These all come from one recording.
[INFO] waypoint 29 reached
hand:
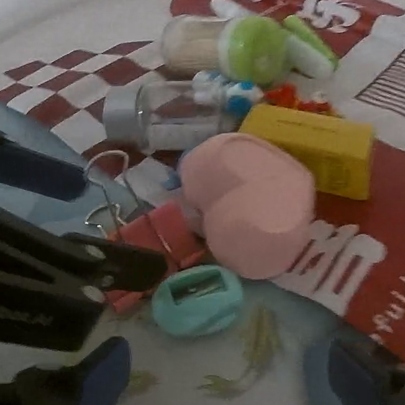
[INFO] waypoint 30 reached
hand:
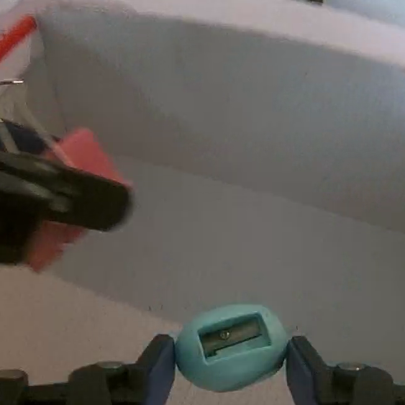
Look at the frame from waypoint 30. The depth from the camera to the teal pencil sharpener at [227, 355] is 0.125 m.
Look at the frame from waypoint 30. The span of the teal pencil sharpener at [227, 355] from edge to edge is 0.032 m.
